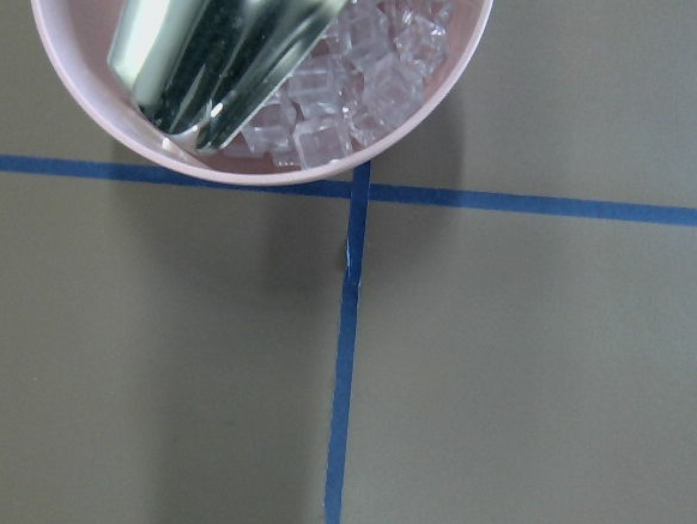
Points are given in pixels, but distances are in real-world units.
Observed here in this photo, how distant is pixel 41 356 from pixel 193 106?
178mm

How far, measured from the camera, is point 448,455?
0.313 m

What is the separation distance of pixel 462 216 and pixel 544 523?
179mm

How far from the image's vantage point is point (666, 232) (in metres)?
0.315

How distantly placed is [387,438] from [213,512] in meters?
0.108

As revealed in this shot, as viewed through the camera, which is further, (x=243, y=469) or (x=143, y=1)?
(x=243, y=469)

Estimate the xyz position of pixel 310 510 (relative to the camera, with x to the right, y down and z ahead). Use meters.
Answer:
(-0.021, 0.141, 0.314)

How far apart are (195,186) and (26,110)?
0.374 feet

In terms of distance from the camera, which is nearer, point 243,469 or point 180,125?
point 180,125

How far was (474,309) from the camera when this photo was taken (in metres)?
0.317

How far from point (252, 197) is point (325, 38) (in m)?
0.100

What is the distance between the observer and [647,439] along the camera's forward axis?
308 mm

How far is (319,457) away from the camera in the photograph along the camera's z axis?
1.036 feet

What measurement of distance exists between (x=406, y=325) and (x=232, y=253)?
0.109 metres

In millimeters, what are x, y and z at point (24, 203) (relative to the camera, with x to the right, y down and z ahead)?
(-193, -35, 332)

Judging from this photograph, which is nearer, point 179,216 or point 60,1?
point 60,1

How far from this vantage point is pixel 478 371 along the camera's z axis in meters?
0.315

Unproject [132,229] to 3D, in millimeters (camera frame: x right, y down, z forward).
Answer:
(-127, -19, 328)

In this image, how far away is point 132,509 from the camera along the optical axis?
31.9 cm

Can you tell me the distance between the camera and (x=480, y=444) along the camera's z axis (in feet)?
1.025

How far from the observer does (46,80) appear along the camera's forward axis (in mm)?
337
